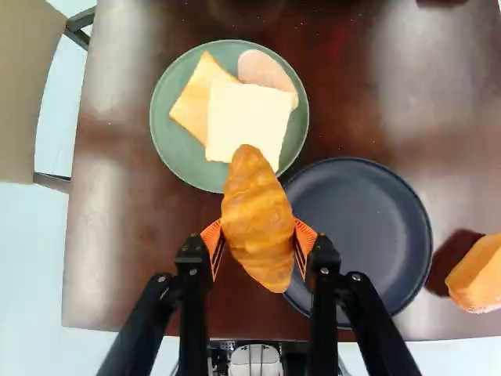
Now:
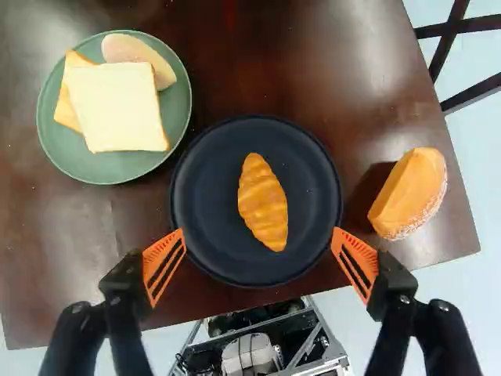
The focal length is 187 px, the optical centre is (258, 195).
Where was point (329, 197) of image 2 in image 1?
[416, 255]
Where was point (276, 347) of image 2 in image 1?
[283, 364]
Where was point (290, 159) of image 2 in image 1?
[386, 208]
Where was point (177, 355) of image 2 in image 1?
hidden
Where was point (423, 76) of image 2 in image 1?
out of view
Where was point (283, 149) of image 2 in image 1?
[382, 197]
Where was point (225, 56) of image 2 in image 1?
[343, 92]
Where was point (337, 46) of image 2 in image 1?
[450, 110]
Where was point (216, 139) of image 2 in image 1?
[322, 173]
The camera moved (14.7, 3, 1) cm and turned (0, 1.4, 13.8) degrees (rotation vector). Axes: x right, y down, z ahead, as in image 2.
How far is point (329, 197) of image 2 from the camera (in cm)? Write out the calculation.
Match in image 1: (416, 255)
Lens distortion: small
Corrected for the turn = (416, 255) rotated by (0, -1.4, -13.8) degrees = (418, 216)
Shift in x = 418 - 329 = 89 px
Pixels from centre = 418 - 258 = 160 px
Depth = (focal length · move right - pixels from centre · move ahead) / shift = (187 · 14.7 - 160 · 1) / 89 = (2748.9 - 160) / 89 = 2588.9 / 89 = 29.1 cm
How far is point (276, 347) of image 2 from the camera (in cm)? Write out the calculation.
Match in image 1: (283, 364)
Lens distortion: small
Corrected for the turn = (283, 364) rotated by (0, -1.4, -13.8) degrees = (318, 353)
Shift in x = 318 - 276 = 42 px
Pixels from centre = 318 - 258 = 60 px
Depth = (focal length · move right - pixels from centre · move ahead) / shift = (187 · 14.7 - 60 · 1) / 42 = (2748.9 - 60) / 42 = 2688.9 / 42 = 64.0 cm
